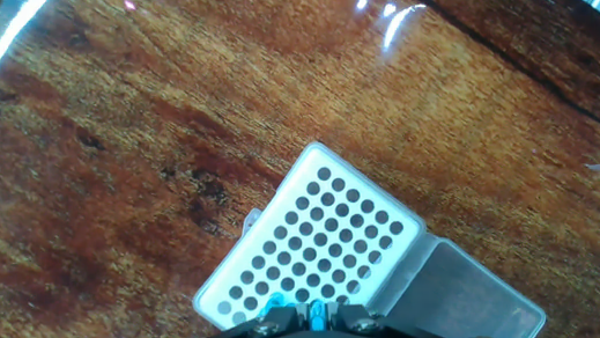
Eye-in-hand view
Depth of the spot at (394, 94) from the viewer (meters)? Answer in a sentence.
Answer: The spot at (394, 94) has a depth from the camera of 0.357 m.
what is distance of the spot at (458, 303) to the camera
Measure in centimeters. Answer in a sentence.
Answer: The range from the camera to the spot at (458, 303) is 33.5 cm.
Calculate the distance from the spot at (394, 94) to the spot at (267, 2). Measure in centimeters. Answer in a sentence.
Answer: The estimated distance from the spot at (267, 2) to the spot at (394, 94) is 10.8 cm.
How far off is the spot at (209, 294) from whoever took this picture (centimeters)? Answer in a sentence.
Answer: Along the camera's viewing axis, the spot at (209, 294) is 29.8 cm out.
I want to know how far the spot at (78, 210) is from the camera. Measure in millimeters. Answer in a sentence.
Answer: The z-distance from the camera to the spot at (78, 210) is 361 mm.
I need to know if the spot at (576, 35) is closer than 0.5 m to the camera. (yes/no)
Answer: Yes.
